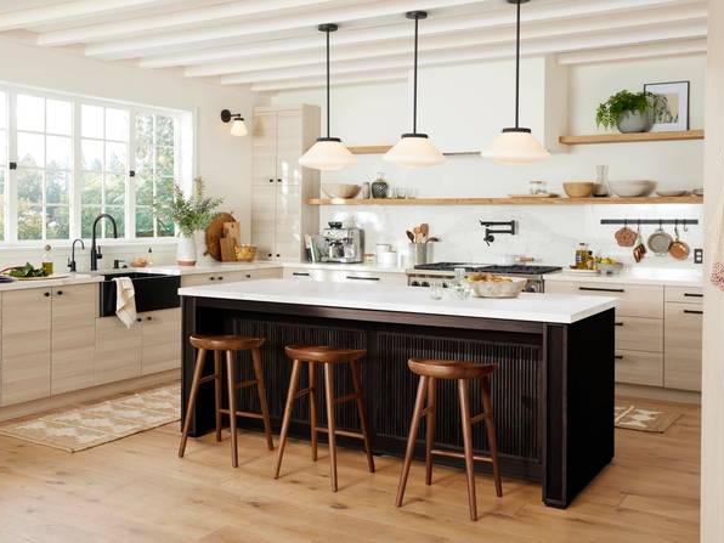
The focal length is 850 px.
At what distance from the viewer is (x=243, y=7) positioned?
5.38 m

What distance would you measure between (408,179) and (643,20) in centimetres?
300

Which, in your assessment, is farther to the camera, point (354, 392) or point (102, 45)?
point (102, 45)

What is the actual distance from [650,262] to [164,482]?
445 centimetres

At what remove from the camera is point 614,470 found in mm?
4666

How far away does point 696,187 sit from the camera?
680 centimetres

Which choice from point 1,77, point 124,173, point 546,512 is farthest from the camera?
point 124,173

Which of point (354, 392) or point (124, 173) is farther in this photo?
point (124, 173)

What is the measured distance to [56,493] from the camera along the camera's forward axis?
13.8 feet

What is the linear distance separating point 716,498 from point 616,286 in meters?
3.35

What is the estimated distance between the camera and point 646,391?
651 cm

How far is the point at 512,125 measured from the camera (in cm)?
698

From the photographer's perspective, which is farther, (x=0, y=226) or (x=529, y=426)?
(x=0, y=226)

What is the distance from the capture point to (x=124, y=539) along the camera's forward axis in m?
3.62

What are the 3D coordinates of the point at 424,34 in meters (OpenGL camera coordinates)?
(0.45, 1.71, -6.11)

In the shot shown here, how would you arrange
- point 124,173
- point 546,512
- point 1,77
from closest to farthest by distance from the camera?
point 546,512 < point 1,77 < point 124,173

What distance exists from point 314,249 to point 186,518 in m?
4.52

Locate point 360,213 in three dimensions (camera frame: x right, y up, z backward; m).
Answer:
(-0.02, 0.58, -8.46)

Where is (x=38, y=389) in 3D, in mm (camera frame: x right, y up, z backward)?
(-2220, -808, -5801)

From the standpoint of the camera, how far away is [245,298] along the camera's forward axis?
4952 mm

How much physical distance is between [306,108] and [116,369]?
330 cm

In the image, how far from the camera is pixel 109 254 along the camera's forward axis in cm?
715

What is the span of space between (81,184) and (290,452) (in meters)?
3.33
